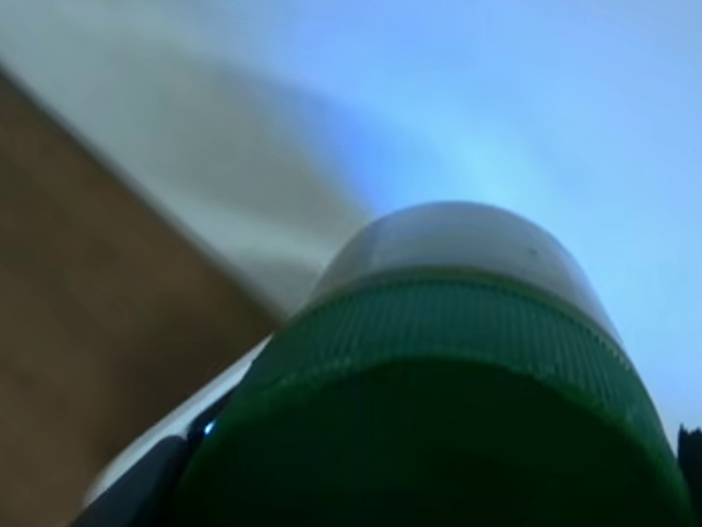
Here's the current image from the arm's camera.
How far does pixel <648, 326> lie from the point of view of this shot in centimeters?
23.6 centimetres
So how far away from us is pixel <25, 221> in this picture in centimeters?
35.5 centimetres
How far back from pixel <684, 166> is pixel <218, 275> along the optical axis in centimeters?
18.6 centimetres
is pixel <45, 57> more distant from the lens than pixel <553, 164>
yes
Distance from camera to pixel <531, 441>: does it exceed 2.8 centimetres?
yes
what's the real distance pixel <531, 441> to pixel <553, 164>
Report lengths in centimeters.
16.9 centimetres
